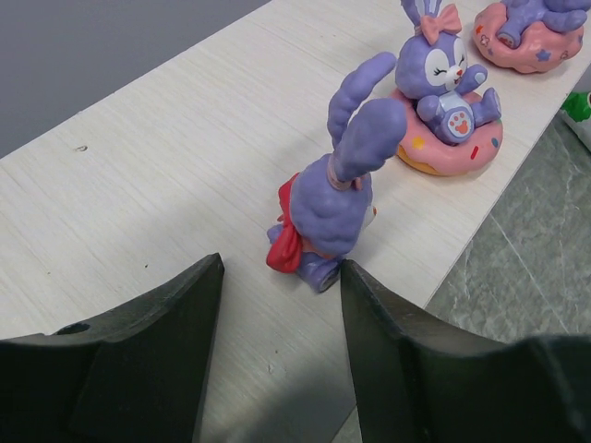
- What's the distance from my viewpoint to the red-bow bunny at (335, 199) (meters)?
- 0.114 m
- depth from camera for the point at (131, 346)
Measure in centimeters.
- 7.1 cm
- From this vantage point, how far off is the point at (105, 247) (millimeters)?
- 157 mm
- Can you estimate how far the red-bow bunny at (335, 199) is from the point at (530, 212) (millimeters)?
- 620 mm
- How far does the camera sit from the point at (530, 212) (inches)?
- 23.7 in
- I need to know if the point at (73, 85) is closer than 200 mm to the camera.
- nope
